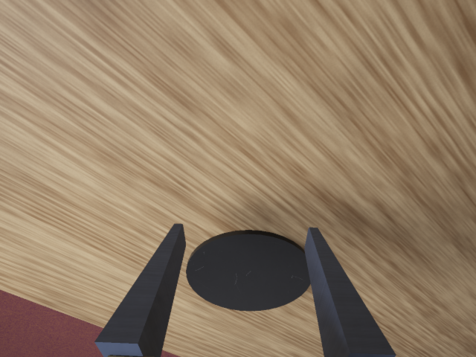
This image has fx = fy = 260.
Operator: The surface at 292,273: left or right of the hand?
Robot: right
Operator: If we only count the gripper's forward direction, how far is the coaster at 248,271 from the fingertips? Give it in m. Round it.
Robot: 0.02 metres
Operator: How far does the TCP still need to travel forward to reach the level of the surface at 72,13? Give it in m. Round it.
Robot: 0.02 metres
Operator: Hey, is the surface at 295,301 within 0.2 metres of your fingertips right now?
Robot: yes
